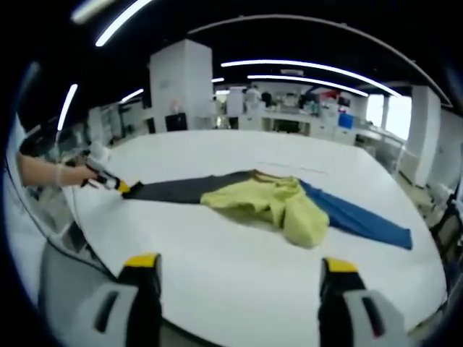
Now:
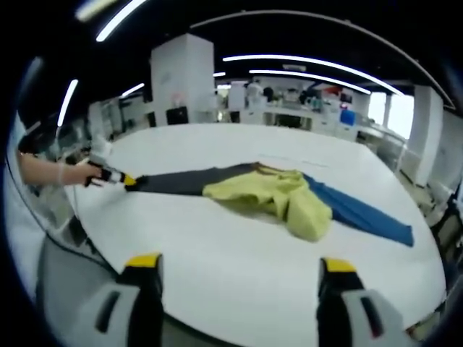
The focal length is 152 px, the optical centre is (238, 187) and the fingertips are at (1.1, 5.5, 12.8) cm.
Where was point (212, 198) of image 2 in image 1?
[209, 206]
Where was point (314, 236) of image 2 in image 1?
[310, 243]
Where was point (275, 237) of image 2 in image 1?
[272, 244]
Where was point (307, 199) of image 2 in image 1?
[303, 206]
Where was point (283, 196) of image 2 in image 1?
[280, 205]
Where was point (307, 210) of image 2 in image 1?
[303, 218]
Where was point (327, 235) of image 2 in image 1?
[324, 241]
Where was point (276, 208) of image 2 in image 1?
[273, 216]
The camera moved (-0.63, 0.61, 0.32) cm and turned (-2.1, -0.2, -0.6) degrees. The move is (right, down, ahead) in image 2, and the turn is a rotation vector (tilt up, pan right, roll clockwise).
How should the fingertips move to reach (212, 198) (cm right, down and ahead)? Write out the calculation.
Same point in image 1: (209, 206)
Lens distortion: small
Without the rotation = (209, 206) rotated by (2.1, 0.2, 0.6) degrees = (209, 200)
Disparity in x = 209 − 212 = -3 px, too small to triangulate
Depth by eye ≈ 36.8 cm
Right of the camera = (x − centre x) × depth / focal length = (212 − 238) × 36.8 / 152 = -6.3 cm
Down from the camera = (y − centre y) × depth / focal length = (198 − 187) × 36.8 / 152 = 2.7 cm
From the fingertips = (right, down, depth) − fingertips = (-6.3, 2.7, 36.8) − (1.1, 5.5, 12.8) = (-7.4, -2.8, 24.0) cm
Between the fingers? no
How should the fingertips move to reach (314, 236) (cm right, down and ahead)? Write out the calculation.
Same point in image 1: (310, 243)
Lens distortion: too large to triangulate
Depth by eye ≈ 24.7 cm
Right of the camera ≈ 14.2 cm
Down from the camera ≈ 9.3 cm
From the fingertips = (right, down, depth) − fingertips = (14.2, 9.3, 24.7) − (1.1, 5.5, 12.8) = (13.1, 3.8, 11.9) cm
Between the fingers? no
